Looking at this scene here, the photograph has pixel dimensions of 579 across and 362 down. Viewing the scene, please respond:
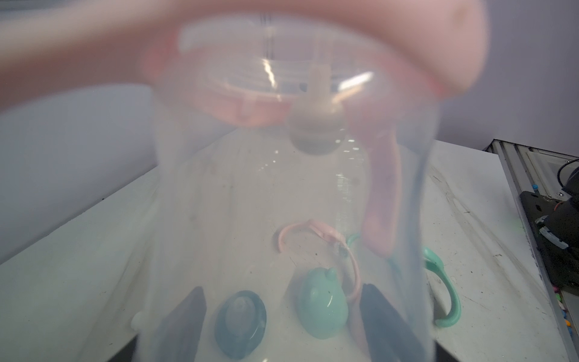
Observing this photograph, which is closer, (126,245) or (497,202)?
(126,245)

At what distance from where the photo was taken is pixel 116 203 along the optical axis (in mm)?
398

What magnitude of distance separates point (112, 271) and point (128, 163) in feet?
0.789

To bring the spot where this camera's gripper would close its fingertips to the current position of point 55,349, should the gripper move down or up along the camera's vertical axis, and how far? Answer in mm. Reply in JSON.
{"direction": "down", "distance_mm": 137}

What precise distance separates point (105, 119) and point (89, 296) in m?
0.296

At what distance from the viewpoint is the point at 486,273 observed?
299 millimetres

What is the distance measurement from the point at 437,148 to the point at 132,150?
744 millimetres

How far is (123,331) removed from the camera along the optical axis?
0.249m

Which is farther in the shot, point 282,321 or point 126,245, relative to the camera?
point 126,245

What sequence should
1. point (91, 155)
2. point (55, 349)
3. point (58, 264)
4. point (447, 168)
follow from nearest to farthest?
point (55, 349)
point (58, 264)
point (91, 155)
point (447, 168)

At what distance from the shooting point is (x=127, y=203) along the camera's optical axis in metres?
0.398

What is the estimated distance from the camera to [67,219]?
1.277 ft

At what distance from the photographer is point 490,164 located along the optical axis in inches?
19.08

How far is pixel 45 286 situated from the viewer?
28.8 centimetres

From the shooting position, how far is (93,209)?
38.6 centimetres

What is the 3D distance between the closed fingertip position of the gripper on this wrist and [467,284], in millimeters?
336

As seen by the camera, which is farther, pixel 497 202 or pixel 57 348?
pixel 497 202

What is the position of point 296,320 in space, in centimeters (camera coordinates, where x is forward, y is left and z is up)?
(6.9, -0.4, -4.5)

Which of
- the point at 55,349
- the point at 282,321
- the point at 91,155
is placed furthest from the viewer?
the point at 91,155

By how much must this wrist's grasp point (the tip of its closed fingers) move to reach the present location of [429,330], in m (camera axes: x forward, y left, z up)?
(0.154, -0.178, -0.125)

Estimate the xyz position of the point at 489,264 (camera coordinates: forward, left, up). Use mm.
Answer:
(309, -311, -123)

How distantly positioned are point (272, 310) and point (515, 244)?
465 mm

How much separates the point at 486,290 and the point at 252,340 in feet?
1.074

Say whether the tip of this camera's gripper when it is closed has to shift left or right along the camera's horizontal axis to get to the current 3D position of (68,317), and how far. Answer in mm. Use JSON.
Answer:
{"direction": "left", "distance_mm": 276}

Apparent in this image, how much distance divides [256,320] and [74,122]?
441 millimetres

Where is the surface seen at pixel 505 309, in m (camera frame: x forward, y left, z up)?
(0.265, -0.288, -0.161)

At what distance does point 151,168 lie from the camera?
19.84 inches
